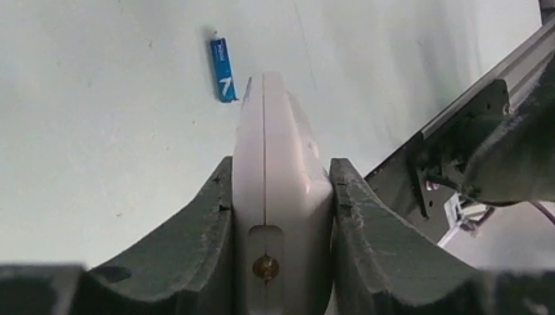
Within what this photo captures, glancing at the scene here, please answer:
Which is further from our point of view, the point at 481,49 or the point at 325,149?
the point at 481,49

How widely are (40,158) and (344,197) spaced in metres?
0.227

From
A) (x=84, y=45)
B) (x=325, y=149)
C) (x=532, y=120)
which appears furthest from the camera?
(x=325, y=149)

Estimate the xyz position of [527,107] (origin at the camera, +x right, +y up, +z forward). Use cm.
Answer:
(8.1, 1.6, 17.5)

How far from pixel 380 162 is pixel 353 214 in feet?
1.324

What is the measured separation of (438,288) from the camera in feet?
0.233

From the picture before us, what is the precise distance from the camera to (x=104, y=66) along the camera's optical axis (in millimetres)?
313

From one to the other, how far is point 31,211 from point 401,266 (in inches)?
10.24

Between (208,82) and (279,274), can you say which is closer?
(279,274)

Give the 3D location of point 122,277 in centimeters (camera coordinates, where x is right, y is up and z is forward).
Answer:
(-2.1, -1.6, 7.7)

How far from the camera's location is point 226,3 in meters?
0.364

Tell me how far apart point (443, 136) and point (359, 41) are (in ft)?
0.512

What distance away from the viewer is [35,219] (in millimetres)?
298

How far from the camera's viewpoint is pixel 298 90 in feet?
1.371

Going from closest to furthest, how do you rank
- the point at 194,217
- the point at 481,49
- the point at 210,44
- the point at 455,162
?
the point at 194,217 → the point at 210,44 → the point at 455,162 → the point at 481,49

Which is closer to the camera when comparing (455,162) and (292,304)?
(292,304)

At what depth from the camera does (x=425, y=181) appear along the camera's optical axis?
1.772ft

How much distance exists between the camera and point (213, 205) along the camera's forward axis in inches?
4.43

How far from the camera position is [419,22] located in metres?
0.517

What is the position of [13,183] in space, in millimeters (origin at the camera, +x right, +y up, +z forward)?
(-134, -13, 288)

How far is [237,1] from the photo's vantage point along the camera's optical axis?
36.9 centimetres

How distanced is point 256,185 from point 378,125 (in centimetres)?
39.5

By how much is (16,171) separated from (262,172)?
22.3cm
